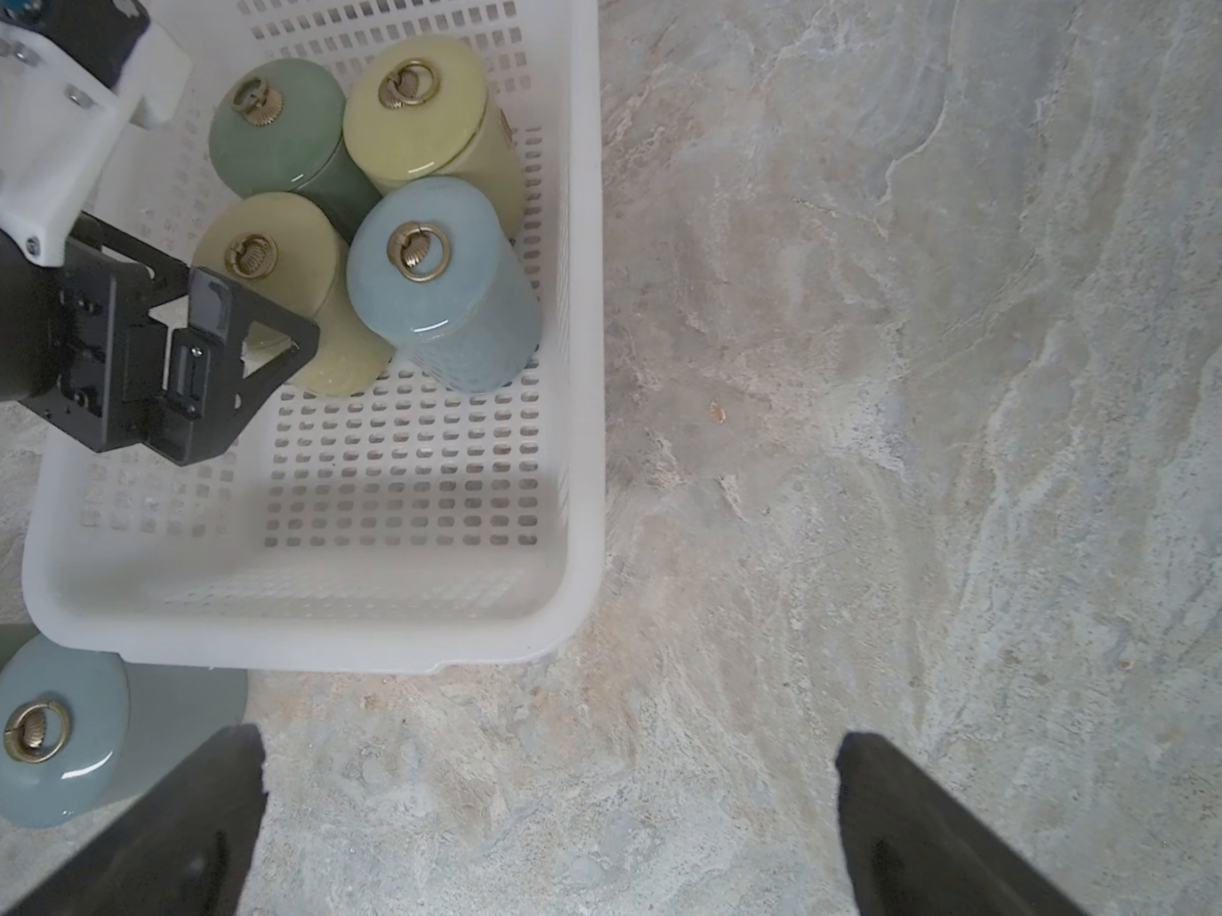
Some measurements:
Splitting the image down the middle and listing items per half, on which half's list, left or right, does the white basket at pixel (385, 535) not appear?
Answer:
Right.
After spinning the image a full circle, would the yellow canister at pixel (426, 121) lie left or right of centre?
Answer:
Left.
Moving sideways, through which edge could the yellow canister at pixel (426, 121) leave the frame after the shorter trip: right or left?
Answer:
Left.
